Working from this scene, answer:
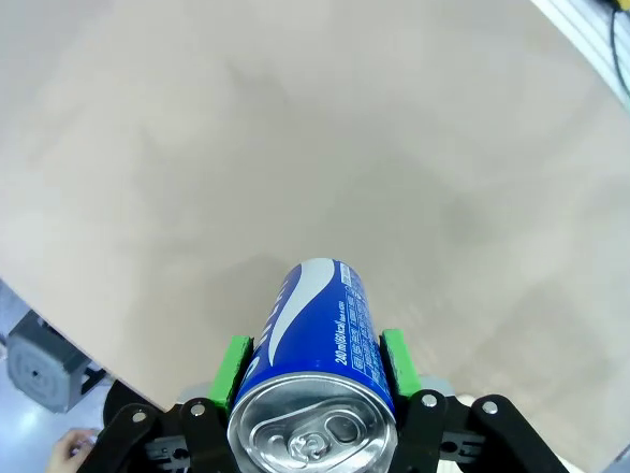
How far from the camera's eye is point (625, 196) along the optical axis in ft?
1.100

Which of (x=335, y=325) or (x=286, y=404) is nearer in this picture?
(x=286, y=404)

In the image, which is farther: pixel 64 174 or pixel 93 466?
pixel 64 174

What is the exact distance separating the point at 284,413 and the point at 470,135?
305mm

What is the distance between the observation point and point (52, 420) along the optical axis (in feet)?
4.936

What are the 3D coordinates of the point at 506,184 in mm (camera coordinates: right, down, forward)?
(180, -50, 337)

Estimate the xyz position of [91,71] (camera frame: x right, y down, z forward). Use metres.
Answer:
(-0.217, -0.162, 0.313)

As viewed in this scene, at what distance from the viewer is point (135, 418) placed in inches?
3.65

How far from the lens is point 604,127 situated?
31.8 cm

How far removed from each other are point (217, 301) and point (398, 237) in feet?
0.605

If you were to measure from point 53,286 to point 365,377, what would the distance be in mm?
412

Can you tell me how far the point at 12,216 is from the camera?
352 mm

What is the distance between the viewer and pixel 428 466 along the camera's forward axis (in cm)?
7.5

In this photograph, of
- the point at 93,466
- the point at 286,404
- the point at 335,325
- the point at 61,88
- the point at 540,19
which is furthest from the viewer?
the point at 61,88

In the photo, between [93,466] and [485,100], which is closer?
[93,466]

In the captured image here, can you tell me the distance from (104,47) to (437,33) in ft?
1.021

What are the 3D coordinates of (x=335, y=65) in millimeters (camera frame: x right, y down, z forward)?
(17, -147, 313)

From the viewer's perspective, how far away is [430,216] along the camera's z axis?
34.6 centimetres

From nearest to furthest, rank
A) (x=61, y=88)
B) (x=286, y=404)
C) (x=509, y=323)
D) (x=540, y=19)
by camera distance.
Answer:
(x=286, y=404), (x=540, y=19), (x=61, y=88), (x=509, y=323)

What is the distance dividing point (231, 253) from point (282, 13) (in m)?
0.223

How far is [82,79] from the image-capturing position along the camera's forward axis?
315 millimetres

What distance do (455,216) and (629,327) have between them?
309 millimetres

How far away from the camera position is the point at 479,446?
0.295ft
